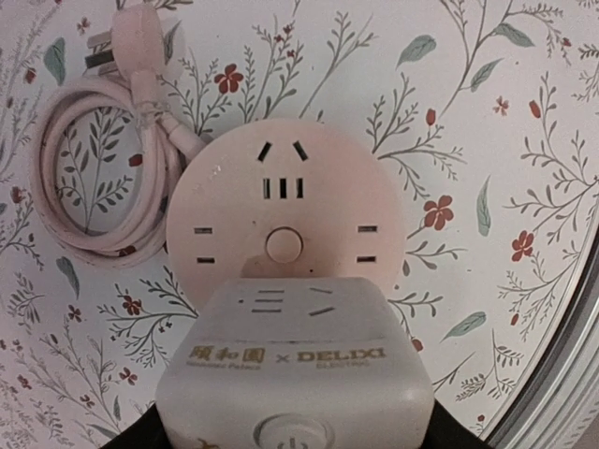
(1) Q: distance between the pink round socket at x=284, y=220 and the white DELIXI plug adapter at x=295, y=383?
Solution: 3 inches
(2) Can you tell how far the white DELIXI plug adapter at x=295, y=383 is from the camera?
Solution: 2 inches
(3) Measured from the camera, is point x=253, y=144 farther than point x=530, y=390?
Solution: no
